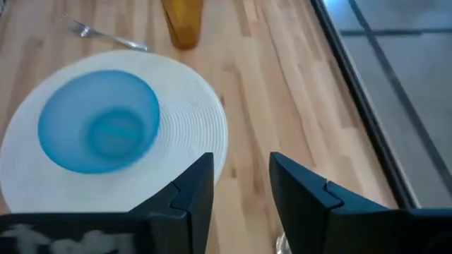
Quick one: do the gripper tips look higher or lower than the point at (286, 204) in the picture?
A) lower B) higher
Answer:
B
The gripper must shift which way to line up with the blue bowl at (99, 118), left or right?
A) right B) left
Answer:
B
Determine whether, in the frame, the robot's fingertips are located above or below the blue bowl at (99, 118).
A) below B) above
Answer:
A
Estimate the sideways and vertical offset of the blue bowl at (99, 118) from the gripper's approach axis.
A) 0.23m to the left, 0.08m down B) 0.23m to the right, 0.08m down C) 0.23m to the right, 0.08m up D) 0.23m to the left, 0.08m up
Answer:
A
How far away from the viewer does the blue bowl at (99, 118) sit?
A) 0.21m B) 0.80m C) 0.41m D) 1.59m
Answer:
C
